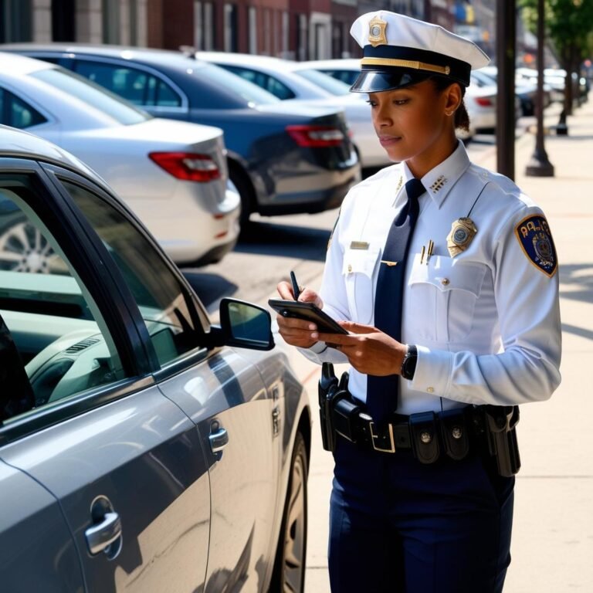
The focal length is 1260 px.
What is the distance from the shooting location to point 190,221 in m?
8.50

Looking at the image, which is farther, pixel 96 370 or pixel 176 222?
pixel 176 222

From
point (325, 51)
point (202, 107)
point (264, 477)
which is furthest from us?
point (325, 51)

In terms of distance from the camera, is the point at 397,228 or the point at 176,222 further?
the point at 176,222

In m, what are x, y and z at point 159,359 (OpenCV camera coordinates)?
(-0.31, 0.14, 2.88)

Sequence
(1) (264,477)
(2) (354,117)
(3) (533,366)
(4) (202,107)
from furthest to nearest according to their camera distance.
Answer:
(2) (354,117) → (4) (202,107) → (1) (264,477) → (3) (533,366)

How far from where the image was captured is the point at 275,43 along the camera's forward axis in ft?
156

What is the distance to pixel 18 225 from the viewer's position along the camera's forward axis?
7531 millimetres

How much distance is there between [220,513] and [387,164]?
1607cm

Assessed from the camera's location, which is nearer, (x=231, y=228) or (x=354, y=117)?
(x=231, y=228)

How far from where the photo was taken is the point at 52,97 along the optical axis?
8164 mm

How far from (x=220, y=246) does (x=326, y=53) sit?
1927 inches

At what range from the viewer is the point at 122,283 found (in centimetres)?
262

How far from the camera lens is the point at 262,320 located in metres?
3.25

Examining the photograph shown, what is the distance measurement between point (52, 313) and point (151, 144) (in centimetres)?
516

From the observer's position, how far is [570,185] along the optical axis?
751 inches

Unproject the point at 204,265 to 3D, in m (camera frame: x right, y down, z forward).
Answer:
(-0.65, -0.22, 8.90)

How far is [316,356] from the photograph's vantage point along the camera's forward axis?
2734 mm

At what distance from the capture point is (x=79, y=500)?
6.43 feet

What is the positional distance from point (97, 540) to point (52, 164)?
33.0 inches

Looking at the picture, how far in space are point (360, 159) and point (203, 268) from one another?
21.3ft

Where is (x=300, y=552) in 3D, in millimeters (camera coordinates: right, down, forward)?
(13, 766, 3762)

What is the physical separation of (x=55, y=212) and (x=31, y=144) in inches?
5.4
